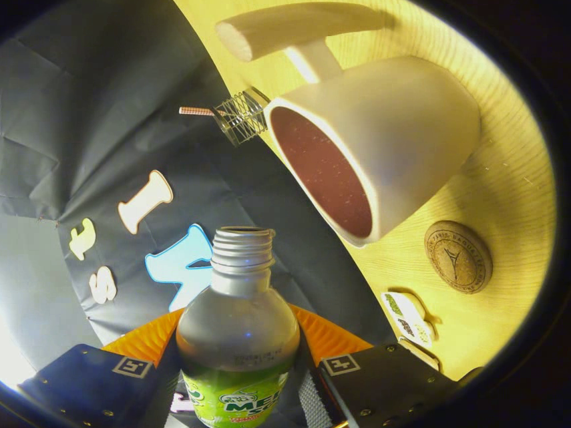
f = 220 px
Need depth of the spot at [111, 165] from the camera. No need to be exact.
0.71 meters

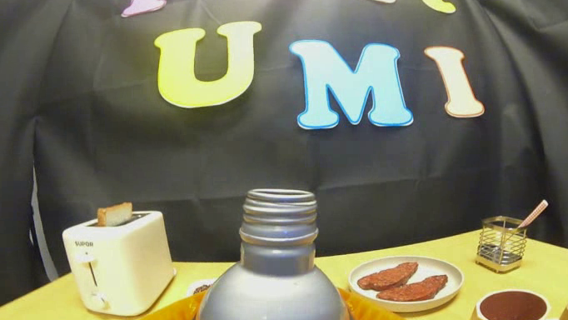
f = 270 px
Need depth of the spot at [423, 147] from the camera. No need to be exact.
0.70 meters

